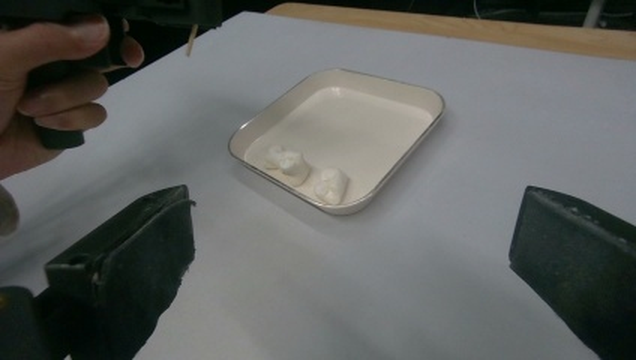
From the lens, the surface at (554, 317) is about 6.4 in away.
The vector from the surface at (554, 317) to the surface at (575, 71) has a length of 9.3 in.
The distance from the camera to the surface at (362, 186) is 9.6 in.
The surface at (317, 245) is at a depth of 8.7 in.
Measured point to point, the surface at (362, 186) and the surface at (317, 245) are 2.2 in apart.
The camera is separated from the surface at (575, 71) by 11.3 in.
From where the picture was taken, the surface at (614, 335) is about 2.4 in away.
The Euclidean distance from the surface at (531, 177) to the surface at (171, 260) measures 9.1 in.
